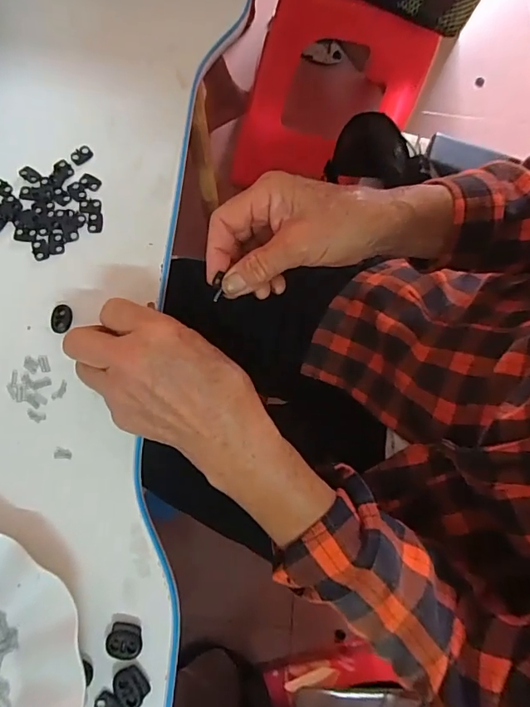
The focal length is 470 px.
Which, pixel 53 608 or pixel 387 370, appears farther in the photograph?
pixel 387 370

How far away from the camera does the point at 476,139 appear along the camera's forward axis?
1.394 m

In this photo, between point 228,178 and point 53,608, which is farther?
point 228,178

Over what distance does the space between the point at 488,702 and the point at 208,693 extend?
2.847 ft

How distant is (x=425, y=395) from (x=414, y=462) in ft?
0.175

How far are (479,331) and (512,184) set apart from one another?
113 mm

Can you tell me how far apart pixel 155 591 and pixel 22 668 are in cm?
8.6

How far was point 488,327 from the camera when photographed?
397mm

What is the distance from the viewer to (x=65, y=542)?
0.306m

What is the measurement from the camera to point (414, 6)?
68.0cm

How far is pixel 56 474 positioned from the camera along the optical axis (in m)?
0.315

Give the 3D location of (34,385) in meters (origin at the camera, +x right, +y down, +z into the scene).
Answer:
(-0.166, 0.022, 0.326)

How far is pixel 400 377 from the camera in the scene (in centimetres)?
41.6

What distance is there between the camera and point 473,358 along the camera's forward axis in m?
0.389

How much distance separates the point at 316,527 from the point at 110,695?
0.524ft

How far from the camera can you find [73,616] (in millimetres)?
277

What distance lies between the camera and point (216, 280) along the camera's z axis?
32.5cm

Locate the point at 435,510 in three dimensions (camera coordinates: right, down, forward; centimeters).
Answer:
(12.9, 11.9, 39.8)

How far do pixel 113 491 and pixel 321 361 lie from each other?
24.9 cm

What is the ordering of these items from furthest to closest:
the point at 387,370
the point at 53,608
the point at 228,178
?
the point at 228,178 → the point at 387,370 → the point at 53,608

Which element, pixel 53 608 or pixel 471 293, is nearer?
pixel 53 608

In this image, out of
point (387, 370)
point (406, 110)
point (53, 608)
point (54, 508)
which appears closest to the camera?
point (53, 608)

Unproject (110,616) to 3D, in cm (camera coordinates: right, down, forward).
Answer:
(-9.8, 16.2, 30.1)
